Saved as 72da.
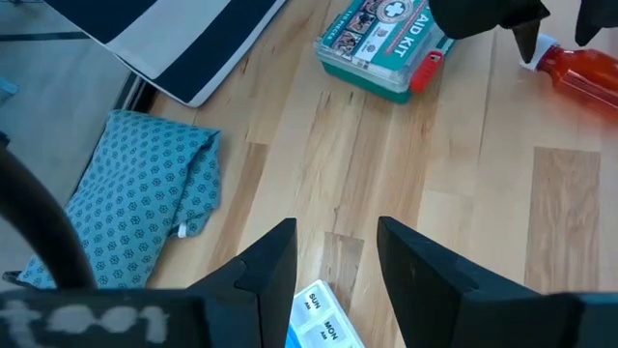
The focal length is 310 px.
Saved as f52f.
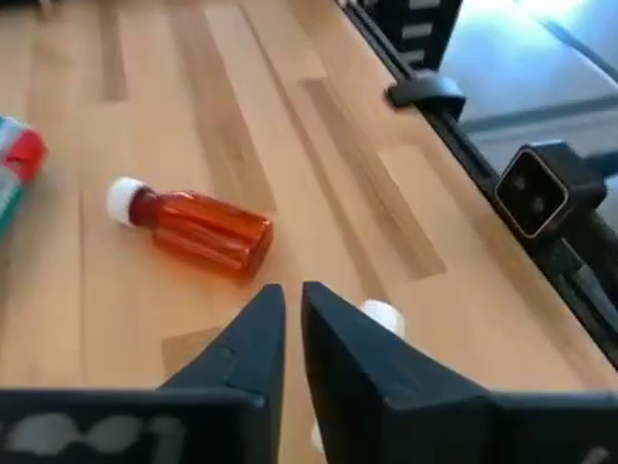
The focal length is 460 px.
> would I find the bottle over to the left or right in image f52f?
left
